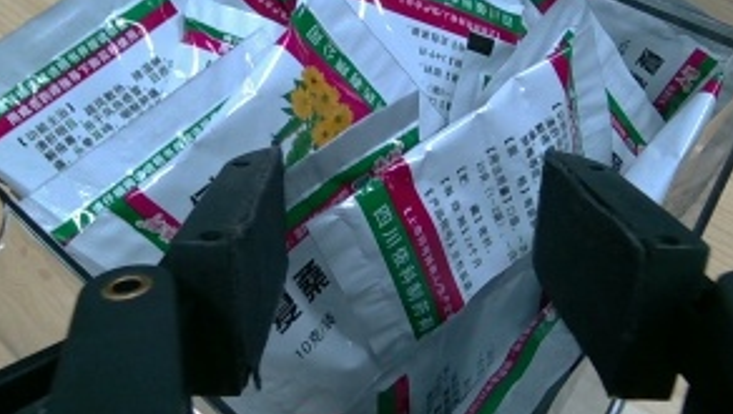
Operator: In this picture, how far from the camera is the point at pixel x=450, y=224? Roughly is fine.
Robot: 117 millimetres
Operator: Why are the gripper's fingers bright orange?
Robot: They aren't orange; they're black.
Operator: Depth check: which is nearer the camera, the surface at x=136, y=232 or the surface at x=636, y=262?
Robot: the surface at x=636, y=262
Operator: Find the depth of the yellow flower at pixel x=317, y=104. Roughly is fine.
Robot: 123 millimetres
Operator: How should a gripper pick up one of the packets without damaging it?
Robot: Pinch it gently across its middle and lift slowly, so that the thin wrapper doesn't tear and its neighbours slide free.
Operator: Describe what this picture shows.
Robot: Two dark gripper fingers reach over a clear-sided container filled with a jumble of shiny printed packets, on a light wood-like surface.
